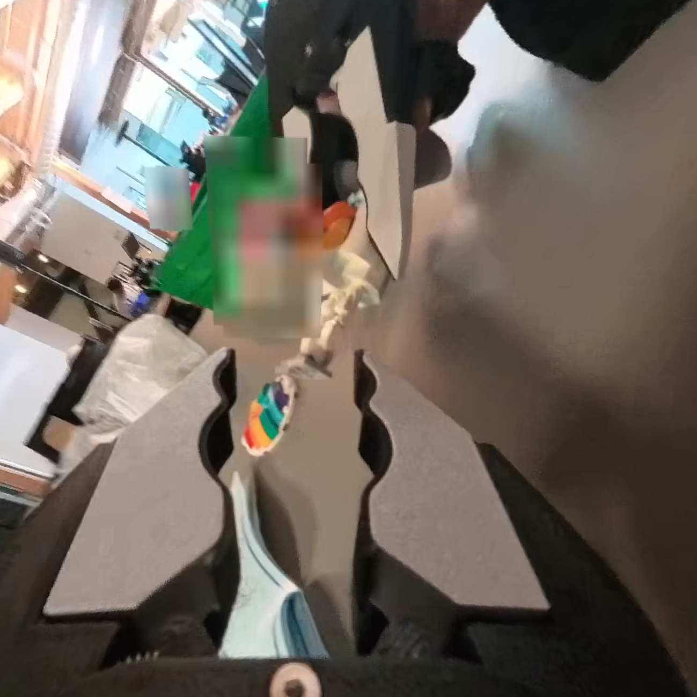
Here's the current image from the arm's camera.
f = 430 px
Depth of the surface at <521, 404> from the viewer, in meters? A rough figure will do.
It's 0.15 m away.
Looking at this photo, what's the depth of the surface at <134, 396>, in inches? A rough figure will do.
Estimated at 19 in.
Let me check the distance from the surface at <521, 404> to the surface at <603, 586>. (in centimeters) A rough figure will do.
About 9 cm apart.
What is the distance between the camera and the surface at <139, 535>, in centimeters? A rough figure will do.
7 cm from the camera.
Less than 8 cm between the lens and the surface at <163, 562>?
Yes
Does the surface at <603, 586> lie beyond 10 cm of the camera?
No
